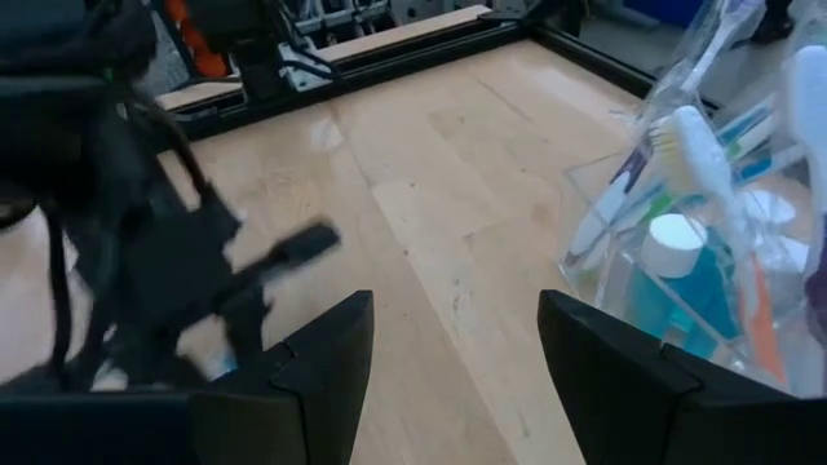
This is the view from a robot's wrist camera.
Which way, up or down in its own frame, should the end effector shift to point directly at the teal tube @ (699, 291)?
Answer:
Down.
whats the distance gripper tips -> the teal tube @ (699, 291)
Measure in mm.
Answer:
137 millimetres.
